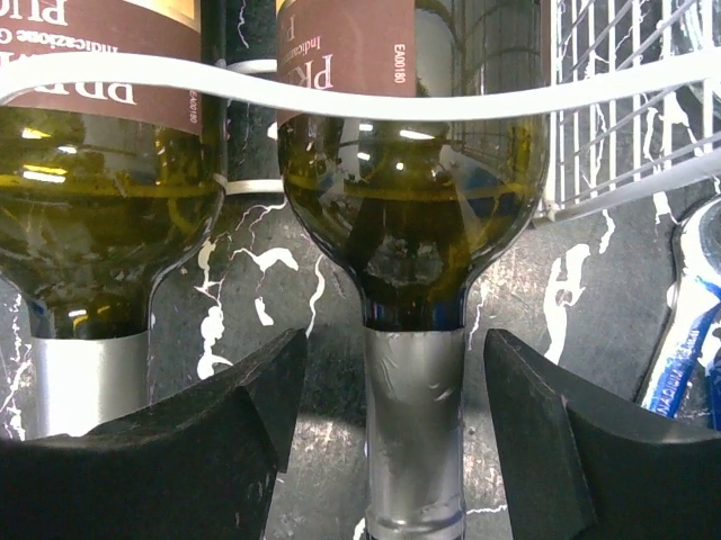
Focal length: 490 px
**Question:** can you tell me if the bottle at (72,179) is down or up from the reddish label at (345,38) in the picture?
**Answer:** Down

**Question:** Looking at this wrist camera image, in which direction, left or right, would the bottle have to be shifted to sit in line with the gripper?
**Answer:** Right

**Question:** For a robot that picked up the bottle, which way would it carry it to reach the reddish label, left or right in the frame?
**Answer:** Right

